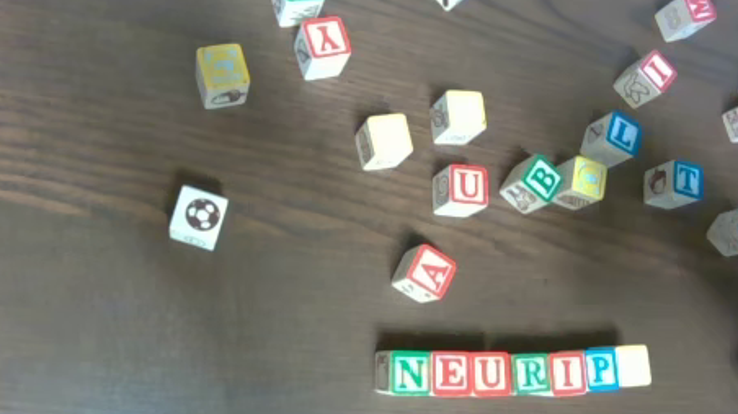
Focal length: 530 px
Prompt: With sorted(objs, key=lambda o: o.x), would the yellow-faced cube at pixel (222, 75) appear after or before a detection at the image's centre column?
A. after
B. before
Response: B

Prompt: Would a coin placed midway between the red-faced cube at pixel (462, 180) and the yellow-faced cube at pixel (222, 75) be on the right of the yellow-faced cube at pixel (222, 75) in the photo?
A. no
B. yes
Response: B

